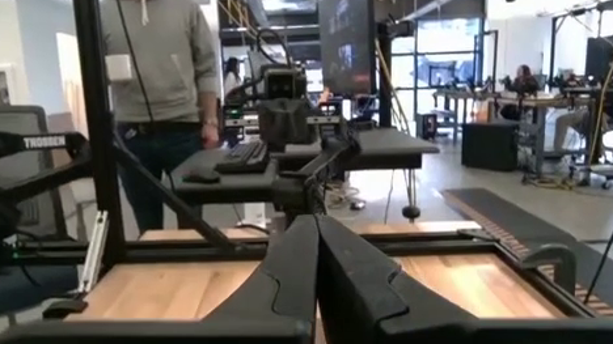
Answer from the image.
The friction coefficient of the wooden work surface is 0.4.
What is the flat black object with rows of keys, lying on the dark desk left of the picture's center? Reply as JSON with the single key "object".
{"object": "keyboard"}
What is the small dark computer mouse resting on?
The dark desk
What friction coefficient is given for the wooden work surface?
The wooden work surface has a friction coefficient of 0.4.
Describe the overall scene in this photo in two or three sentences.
A black robotic gripper points out over a light wooden work surface surrounded by a black frame. Behind it, a person in a grey sweatshirt stands near a dark desk with computer equipment. The rest of the space is an open workshop or lab with more tables, cables and large windows in the back.
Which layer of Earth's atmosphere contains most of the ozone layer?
The stratosphere
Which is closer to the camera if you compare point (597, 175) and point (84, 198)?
point (84, 198)
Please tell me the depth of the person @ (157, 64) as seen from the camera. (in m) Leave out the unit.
1.74
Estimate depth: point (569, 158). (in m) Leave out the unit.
5.26
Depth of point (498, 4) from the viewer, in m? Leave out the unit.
5.83
